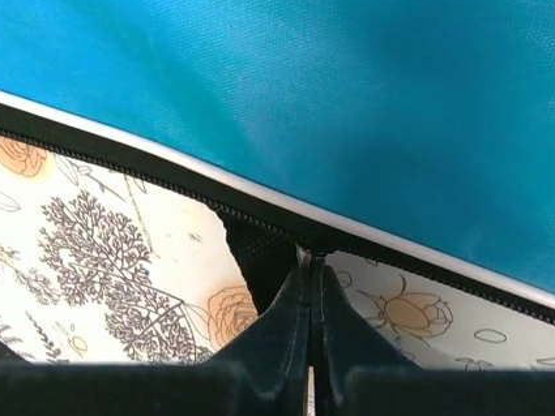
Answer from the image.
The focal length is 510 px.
[INFO] measured depth of pixel (95,271) (cm): 19
[INFO] measured depth of pixel (131,415) (cm): 3
[INFO] measured depth of pixel (351,290) (cm): 15
[INFO] measured depth of pixel (422,327) (cm): 14
[INFO] measured depth of pixel (388,38) (cm): 11
[INFO] measured depth of pixel (404,65) (cm): 11
[INFO] pixel (378,116) observed depth (cm): 12
[INFO] line length pixel (131,415) to pixel (378,116) (cm): 10
